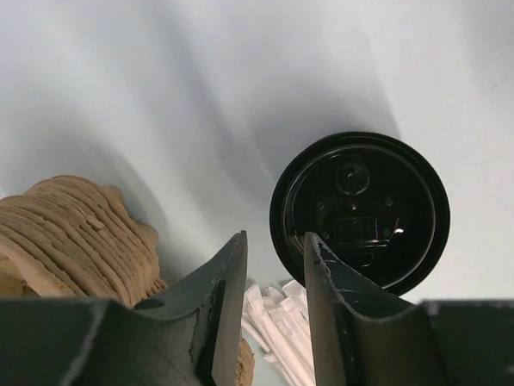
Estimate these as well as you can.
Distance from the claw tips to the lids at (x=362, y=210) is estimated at 1.9 in.
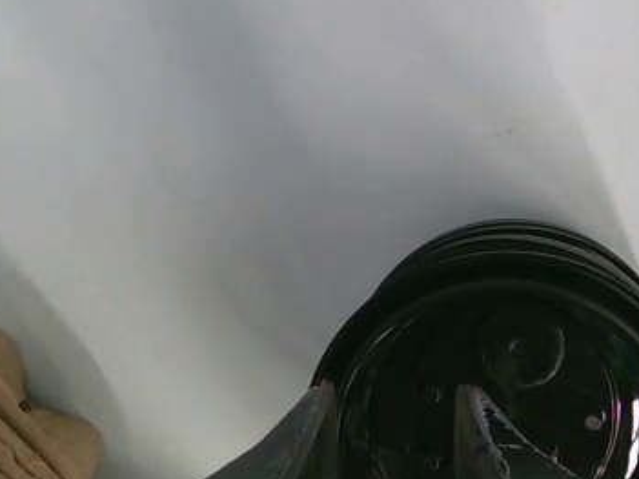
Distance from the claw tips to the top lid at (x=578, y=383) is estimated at 1.7 in.
